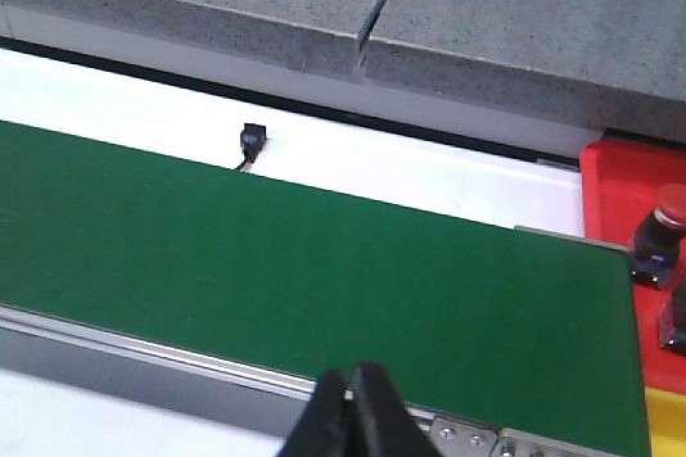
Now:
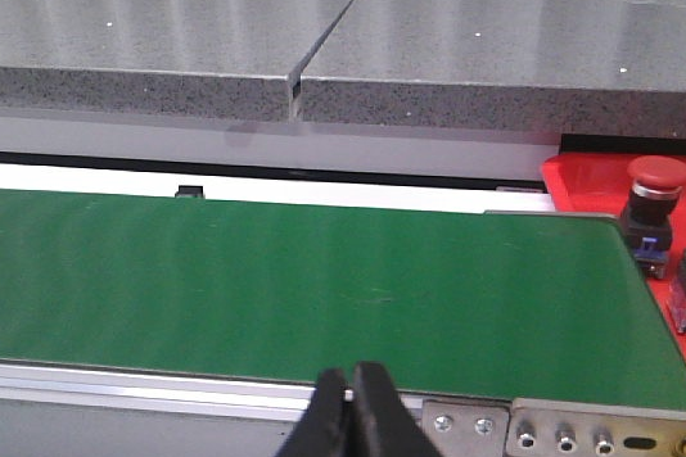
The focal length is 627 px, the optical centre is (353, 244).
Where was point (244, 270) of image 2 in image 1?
[306, 264]
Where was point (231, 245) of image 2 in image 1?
[296, 235]
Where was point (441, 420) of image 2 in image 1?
[446, 431]
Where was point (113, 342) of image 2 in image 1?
[203, 325]
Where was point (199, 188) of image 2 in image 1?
[262, 128]
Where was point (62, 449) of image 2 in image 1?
[158, 391]
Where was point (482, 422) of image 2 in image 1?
[476, 438]
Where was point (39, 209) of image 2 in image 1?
[134, 170]
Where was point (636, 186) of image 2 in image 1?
[657, 212]
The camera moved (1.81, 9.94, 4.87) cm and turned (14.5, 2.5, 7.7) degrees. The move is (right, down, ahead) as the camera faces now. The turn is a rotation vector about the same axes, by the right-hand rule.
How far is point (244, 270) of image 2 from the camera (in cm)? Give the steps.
Match in image 1: (306, 264)
Lens distortion: small
Without the rotation = (306, 264) rotated by (-14.5, -2.5, -7.7) degrees = (290, 436)
Disparity in y = 436 − 270 = 166 px
Pixels from centre = 436 − 244 = 192 px
Depth = (focal length × move down − pixels from centre × move ahead) / disparity = (627 × 9.94 − 192 × 4.87) / 166 = (6232.38 − 935.04) / 166 = 5297.34 / 166 = 31.9 cm
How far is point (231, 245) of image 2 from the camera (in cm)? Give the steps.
Match in image 1: (296, 235)
Lens distortion: small
Without the rotation = (296, 235) rotated by (-14.5, -2.5, -7.7) degrees = (276, 407)
Disparity in y = 407 − 245 = 162 px
Pixels from centre = 407 − 244 = 163 px
Depth = (focal length × move down − pixels from centre × move ahead) / disparity = (627 × 9.94 − 163 × 4.87) / 162 = (6232.38 − 793.81) / 162 = 5438.57 / 162 = 33.6 cm
